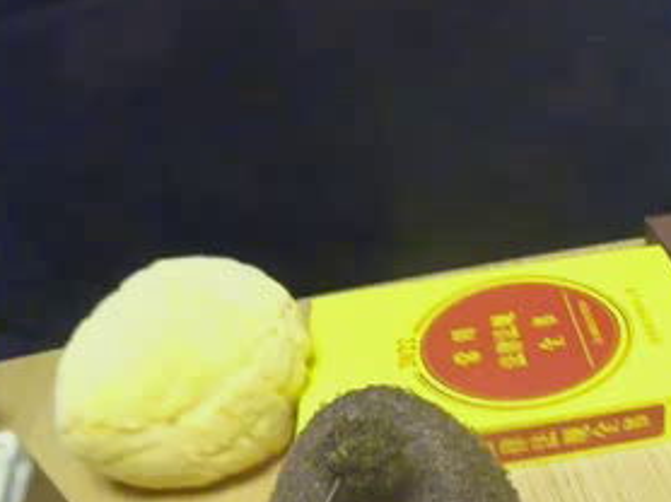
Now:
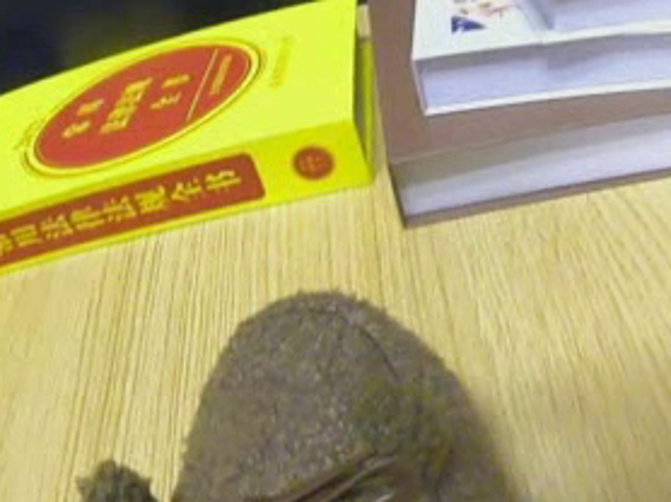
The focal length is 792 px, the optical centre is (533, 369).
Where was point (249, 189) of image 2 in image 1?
[654, 429]
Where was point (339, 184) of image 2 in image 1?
out of view
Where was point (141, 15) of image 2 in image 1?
[408, 217]
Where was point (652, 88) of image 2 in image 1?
out of view
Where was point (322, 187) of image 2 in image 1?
out of view
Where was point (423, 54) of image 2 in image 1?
out of view
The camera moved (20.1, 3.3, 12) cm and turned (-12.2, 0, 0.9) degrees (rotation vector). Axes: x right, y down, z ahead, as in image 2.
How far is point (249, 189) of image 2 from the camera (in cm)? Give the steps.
In image 1: (654, 429)
Lens distortion: too large to triangulate
Depth ≈ 34.4 cm
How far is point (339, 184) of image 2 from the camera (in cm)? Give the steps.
In image 1: out of view, so can't triangulate
Depth ≈ 35.3 cm
